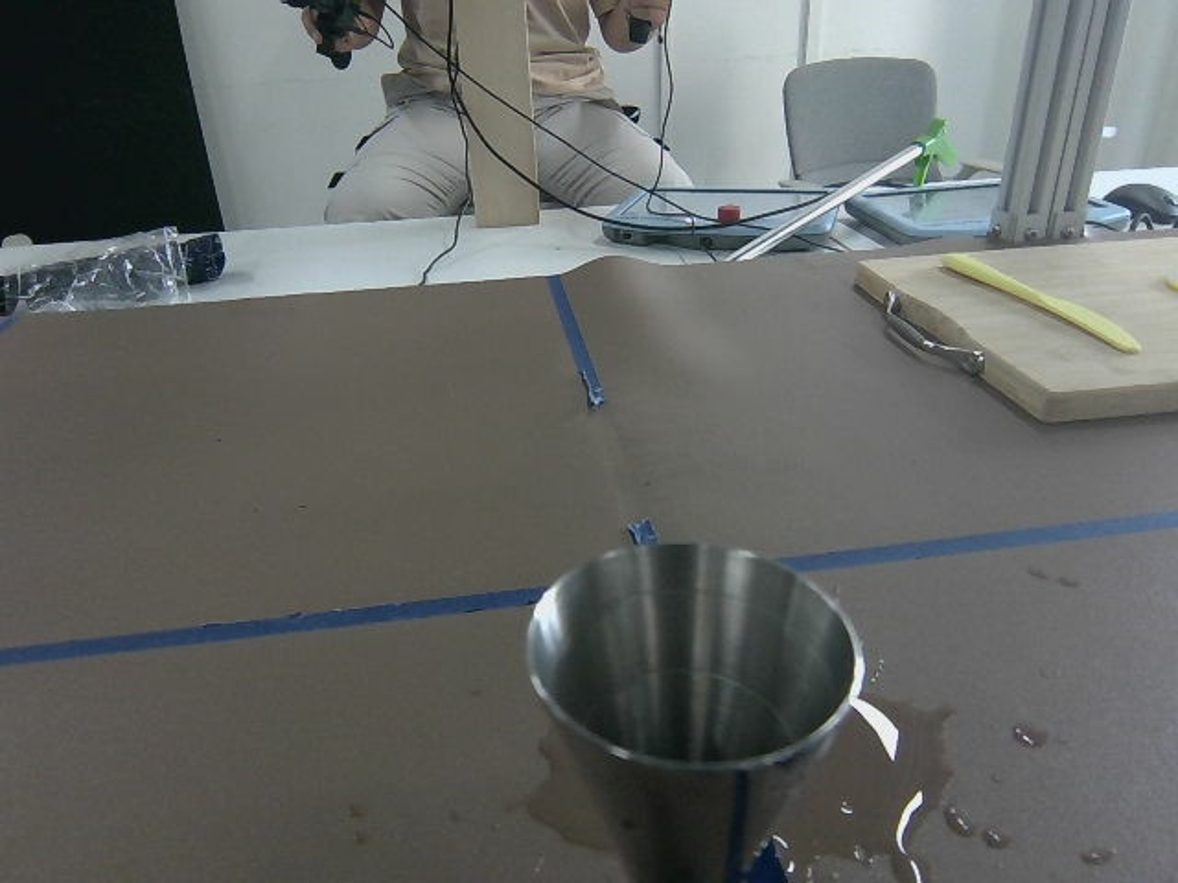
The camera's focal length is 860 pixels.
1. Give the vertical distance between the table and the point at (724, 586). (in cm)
Its height is 11.3 cm.
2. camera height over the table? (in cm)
It's 20.2 cm up.
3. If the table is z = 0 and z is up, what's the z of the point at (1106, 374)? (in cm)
Its height is 1.5 cm.
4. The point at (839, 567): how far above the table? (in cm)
It's 0.0 cm up.
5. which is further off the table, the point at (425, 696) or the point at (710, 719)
The point at (710, 719) is higher.
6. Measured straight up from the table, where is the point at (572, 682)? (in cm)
It's 10.4 cm up.
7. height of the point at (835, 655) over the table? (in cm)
Its height is 11.3 cm.
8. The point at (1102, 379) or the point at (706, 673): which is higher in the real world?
The point at (706, 673) is higher.
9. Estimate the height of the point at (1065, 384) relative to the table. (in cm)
Its height is 1.6 cm.
